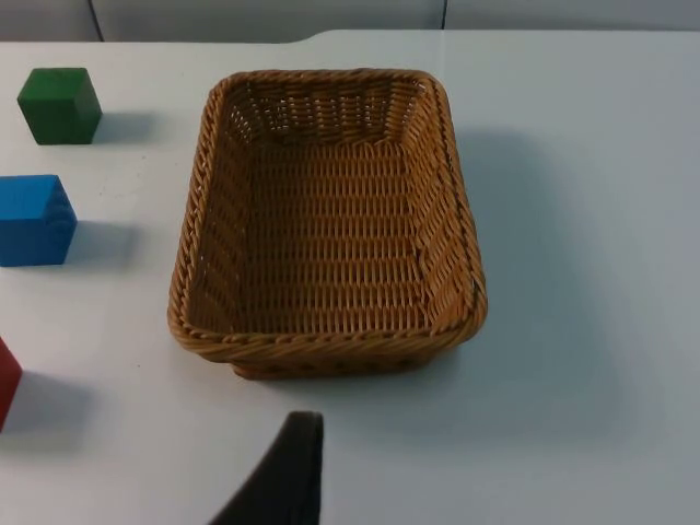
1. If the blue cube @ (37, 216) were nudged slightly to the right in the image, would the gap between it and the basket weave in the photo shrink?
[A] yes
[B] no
[A] yes
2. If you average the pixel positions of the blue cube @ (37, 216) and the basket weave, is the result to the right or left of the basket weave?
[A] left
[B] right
[A] left
